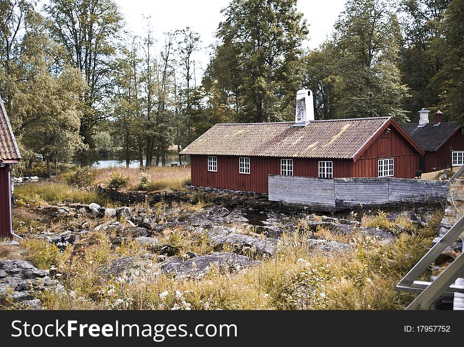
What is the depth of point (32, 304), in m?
6.926
